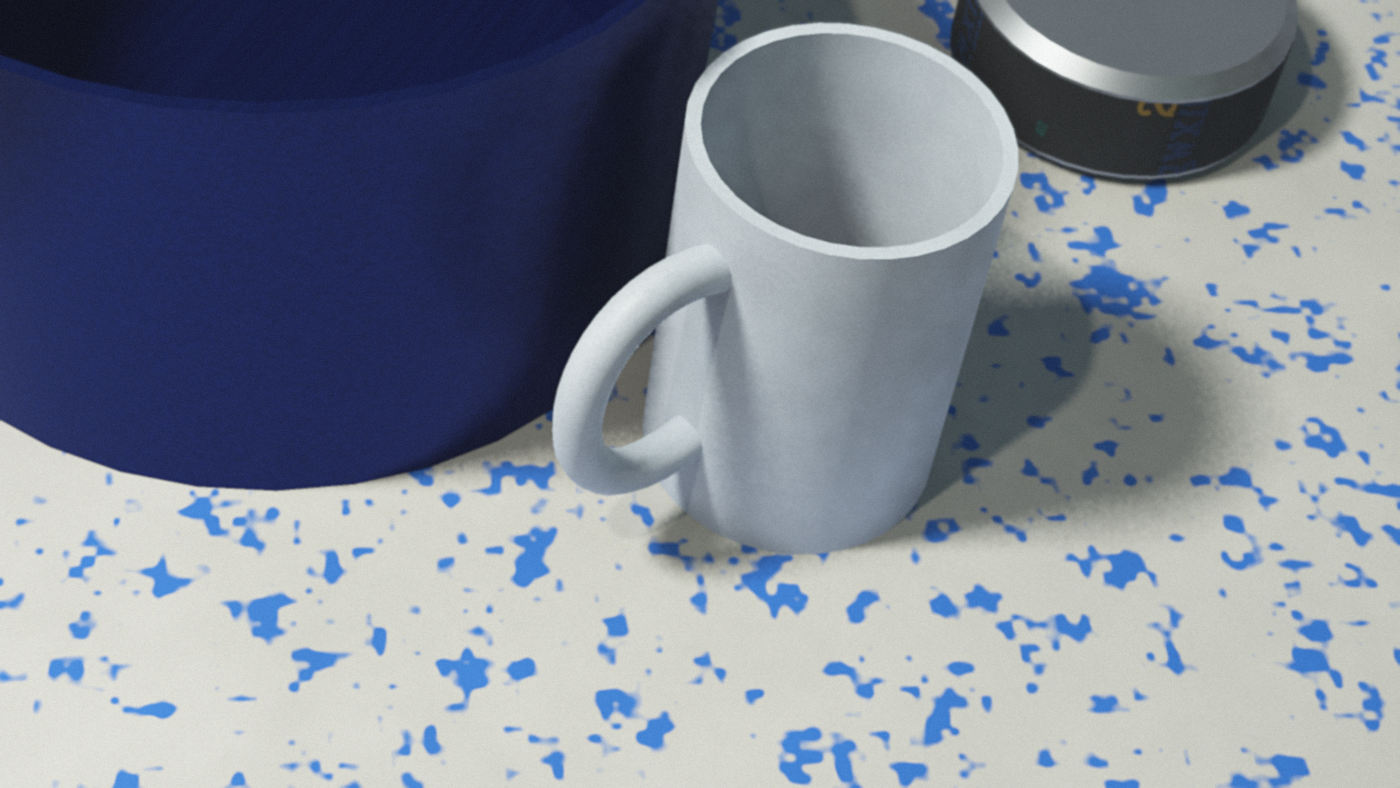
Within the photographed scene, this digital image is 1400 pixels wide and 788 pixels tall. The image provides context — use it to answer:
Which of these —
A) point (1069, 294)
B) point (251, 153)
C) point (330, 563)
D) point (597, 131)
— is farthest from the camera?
point (1069, 294)

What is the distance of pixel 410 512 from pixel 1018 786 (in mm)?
142

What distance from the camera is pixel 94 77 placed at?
0.589 metres

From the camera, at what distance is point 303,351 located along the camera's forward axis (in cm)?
48.4

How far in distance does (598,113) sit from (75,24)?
7.49 inches

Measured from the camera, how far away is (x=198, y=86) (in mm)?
591

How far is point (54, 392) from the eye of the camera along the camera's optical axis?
19.82 inches

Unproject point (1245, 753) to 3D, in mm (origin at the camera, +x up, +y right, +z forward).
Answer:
(-75, 114, 503)

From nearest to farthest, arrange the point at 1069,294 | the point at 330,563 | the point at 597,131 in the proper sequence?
1. the point at 597,131
2. the point at 330,563
3. the point at 1069,294

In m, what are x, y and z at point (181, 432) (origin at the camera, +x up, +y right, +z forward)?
(-0.008, -0.109, 0.503)

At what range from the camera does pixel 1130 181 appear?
61.1 centimetres

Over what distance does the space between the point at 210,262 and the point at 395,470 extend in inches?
3.18

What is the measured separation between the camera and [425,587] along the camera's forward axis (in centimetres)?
50.7

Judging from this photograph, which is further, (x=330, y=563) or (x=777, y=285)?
(x=330, y=563)

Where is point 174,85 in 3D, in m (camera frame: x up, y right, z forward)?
(0.076, -0.129, 0.590)

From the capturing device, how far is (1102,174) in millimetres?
605

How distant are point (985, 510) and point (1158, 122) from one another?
118 mm

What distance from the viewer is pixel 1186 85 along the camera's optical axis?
0.586m

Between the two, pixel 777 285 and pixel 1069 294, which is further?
pixel 1069 294

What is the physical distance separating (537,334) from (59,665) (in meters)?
0.120

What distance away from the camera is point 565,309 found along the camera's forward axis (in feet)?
1.691

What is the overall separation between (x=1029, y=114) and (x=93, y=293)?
24.5 cm

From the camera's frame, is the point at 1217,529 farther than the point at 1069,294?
No
